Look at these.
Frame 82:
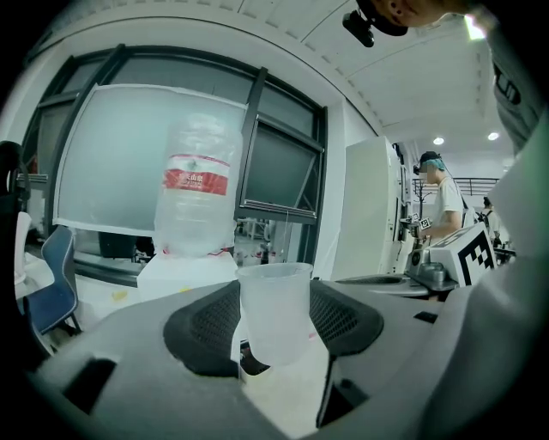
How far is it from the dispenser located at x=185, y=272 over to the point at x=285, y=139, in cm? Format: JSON {"answer_cm": 136.3}
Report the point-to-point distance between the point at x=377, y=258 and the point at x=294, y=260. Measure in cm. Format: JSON {"answer_cm": 99.4}
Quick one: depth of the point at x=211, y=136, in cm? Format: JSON {"answer_cm": 31.0}
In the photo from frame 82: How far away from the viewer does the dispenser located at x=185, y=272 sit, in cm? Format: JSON {"answer_cm": 30.0}
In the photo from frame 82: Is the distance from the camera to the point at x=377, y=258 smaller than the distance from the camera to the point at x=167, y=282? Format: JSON {"answer": false}
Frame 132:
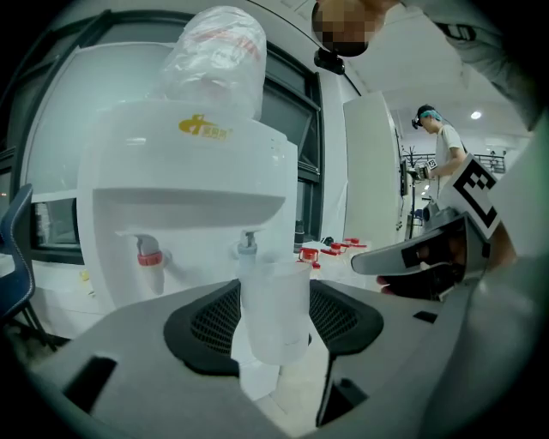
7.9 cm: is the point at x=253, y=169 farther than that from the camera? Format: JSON {"answer": true}
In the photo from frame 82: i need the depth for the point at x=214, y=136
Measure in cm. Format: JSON {"answer_cm": 31.6}
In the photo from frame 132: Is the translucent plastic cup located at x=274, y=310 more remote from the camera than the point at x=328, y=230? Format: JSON {"answer": false}
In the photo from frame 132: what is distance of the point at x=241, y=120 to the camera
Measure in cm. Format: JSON {"answer_cm": 14.2}
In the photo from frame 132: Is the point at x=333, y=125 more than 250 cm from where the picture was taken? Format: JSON {"answer": false}
